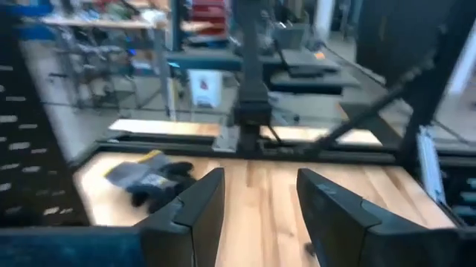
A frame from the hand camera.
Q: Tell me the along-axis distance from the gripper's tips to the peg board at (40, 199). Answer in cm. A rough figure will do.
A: 10
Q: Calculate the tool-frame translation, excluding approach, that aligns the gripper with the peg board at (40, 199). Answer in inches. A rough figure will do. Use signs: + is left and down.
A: (8, 3)
